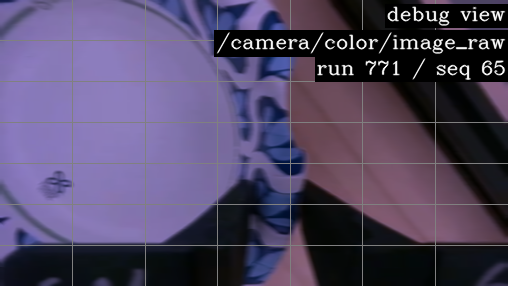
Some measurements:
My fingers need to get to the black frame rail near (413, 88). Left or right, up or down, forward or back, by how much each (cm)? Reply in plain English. To get to the black frame rail near (413, 88): 6.5 centimeters right, 3.8 centimeters up and 2.6 centimeters forward.
